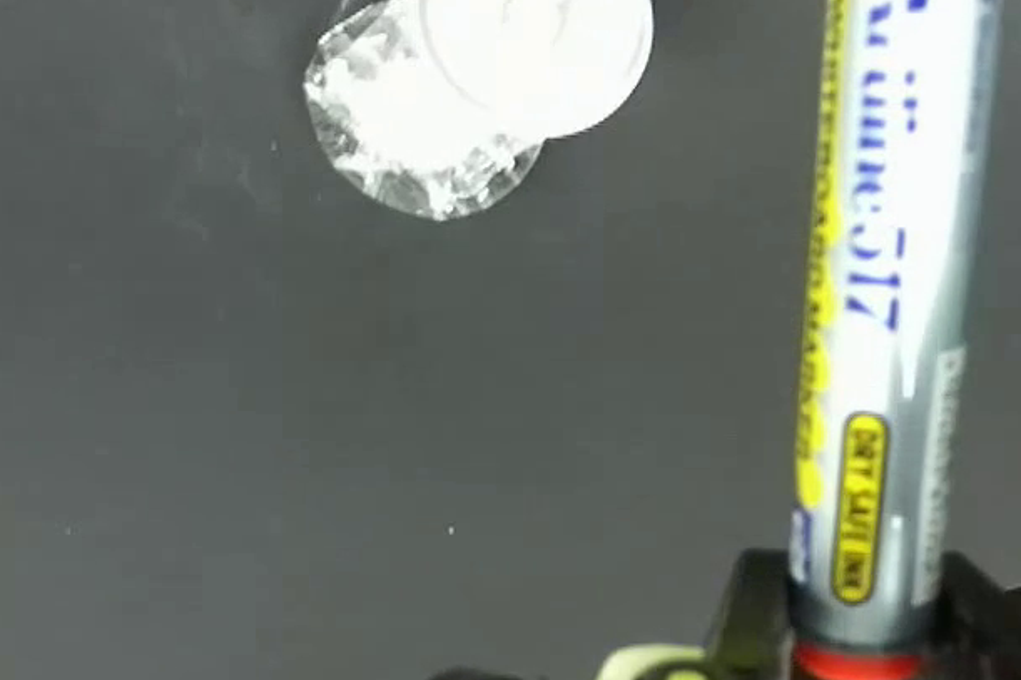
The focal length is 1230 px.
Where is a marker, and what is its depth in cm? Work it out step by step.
Position in the image: (898, 248)
Endpoints: (809, 274), (966, 290)
Size in the image = √((966 - 809)² + (290 - 274)²) = 158 px
Actual size ≈ 1.8 cm
Distance from the camera = focal length × actual size / size in the image = 1230 × 1.8 / 158 = 14.0 cm
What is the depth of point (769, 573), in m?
0.159
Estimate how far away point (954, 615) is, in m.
0.149
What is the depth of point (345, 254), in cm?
43.4
